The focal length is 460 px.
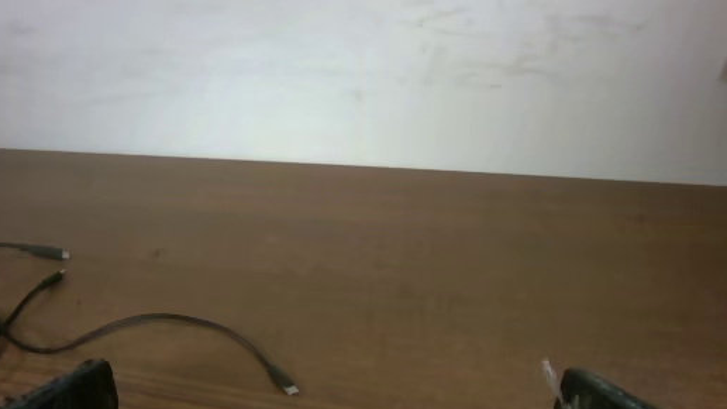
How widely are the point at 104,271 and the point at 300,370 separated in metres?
0.224

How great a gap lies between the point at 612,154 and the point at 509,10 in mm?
226

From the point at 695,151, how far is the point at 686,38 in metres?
0.140

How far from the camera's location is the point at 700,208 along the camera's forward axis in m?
0.545

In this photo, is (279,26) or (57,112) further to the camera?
(57,112)

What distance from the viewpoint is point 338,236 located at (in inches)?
18.63

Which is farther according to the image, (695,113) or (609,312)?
(695,113)

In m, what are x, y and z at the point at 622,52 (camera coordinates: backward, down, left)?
(-0.542, -0.173, -0.296)

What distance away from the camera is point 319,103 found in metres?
0.605

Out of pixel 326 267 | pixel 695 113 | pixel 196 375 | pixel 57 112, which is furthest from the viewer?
pixel 57 112

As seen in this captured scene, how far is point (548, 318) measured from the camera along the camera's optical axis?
1.206ft

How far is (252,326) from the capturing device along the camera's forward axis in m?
0.349

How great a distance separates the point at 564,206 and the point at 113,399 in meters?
0.535

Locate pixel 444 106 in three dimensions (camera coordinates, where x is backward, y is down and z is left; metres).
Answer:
(-0.590, -0.124, -0.102)

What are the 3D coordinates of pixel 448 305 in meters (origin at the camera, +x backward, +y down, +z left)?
(-0.378, 0.083, -0.070)

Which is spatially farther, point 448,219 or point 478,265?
point 448,219

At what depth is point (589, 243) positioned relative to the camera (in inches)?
18.49

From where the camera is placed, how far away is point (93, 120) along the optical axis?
646mm

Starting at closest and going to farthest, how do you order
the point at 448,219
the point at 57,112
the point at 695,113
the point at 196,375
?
the point at 196,375
the point at 448,219
the point at 695,113
the point at 57,112

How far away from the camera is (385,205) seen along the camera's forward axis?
53.4 centimetres

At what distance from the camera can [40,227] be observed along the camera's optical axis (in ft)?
1.555

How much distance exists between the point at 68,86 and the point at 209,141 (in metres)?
0.213

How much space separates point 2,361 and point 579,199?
586 mm
